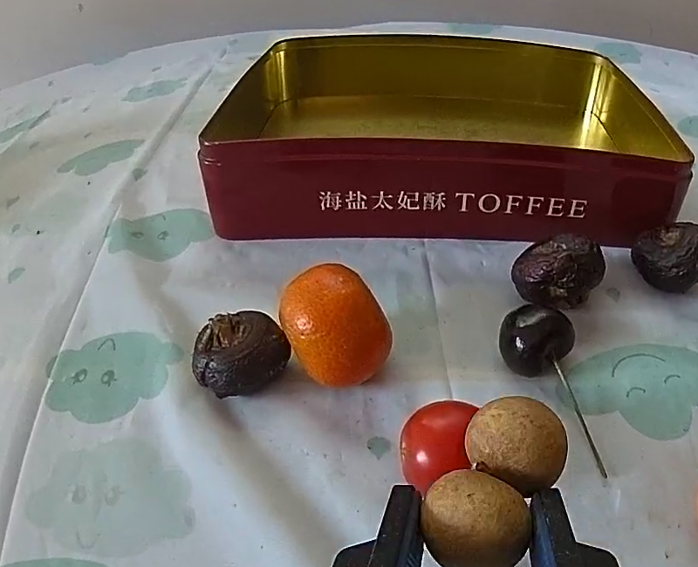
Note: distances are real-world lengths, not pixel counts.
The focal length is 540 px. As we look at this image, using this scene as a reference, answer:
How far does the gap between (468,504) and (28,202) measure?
352mm

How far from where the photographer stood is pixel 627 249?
0.240m

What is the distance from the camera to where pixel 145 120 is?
0.395m

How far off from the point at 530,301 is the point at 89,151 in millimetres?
336

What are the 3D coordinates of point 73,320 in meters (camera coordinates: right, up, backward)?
(-0.131, -0.012, -0.229)

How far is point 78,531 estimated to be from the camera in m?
0.152

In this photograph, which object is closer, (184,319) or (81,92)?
(184,319)

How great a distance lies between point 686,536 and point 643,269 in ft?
0.410

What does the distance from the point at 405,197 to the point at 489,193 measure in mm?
38

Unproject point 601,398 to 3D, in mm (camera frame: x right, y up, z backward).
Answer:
(91, -41, -175)

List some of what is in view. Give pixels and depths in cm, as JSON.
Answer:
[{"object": "red tin", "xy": [444, 191], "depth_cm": 23.4}, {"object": "brown longan", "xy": [475, 522], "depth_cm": 9.8}]

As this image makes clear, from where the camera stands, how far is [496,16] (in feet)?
2.066

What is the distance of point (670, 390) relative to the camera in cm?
17.3

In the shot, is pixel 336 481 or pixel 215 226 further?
pixel 215 226

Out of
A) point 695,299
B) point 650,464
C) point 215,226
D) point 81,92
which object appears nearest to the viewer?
point 650,464

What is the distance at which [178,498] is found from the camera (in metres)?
0.160

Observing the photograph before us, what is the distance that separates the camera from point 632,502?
14.3 cm

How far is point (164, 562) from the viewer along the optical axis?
14.4 cm
